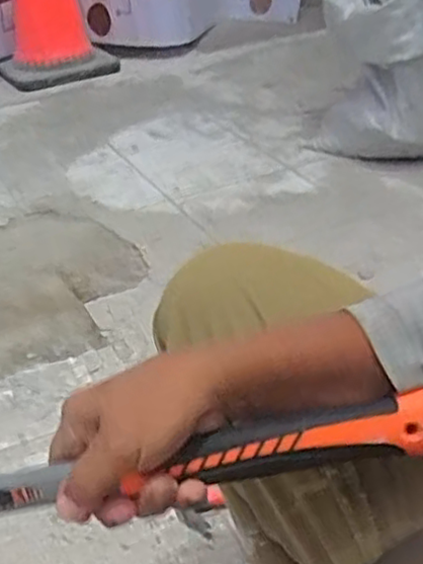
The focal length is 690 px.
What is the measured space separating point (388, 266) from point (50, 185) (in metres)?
0.792

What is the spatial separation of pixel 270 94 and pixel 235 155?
496mm

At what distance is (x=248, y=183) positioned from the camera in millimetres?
1618

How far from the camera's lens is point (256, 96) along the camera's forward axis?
2201 millimetres

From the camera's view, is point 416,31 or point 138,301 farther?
point 416,31

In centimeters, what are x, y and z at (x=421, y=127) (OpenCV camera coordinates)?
(44.9, -32.5, 160.9)

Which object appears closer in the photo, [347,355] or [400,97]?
[347,355]

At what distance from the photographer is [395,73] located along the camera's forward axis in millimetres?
1584

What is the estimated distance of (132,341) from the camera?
3.663 feet

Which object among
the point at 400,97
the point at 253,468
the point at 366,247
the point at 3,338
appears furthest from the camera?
the point at 400,97

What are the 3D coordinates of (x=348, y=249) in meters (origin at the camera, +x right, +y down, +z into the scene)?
(0.258, -0.056, 1.369)

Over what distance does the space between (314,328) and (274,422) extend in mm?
59

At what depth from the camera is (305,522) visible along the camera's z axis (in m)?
0.452

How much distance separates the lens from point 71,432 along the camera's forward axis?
394 millimetres

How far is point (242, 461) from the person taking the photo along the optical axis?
1.271ft

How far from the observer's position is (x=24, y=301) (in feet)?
4.094

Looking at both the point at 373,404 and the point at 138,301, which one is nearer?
the point at 373,404

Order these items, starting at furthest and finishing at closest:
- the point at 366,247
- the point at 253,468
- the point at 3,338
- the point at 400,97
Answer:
1. the point at 400,97
2. the point at 366,247
3. the point at 3,338
4. the point at 253,468

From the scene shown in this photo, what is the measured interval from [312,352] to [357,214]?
1.132m

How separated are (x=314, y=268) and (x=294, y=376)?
129mm

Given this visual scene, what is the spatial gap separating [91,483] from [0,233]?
119.1cm

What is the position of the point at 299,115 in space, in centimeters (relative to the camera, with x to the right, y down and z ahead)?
(22.9, -43.4, 196.7)

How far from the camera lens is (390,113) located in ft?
5.222
